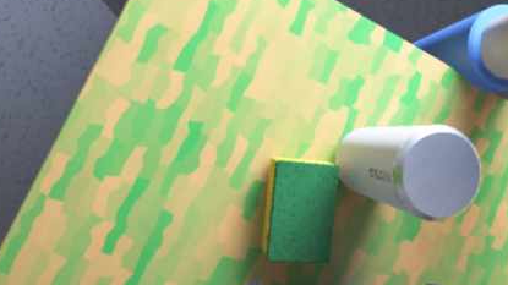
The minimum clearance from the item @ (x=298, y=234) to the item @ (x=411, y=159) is 0.7cm.
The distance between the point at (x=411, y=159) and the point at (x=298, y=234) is 12.6cm.
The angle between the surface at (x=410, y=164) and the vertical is 88°.
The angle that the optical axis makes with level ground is 84°.
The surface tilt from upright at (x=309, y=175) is 90°.
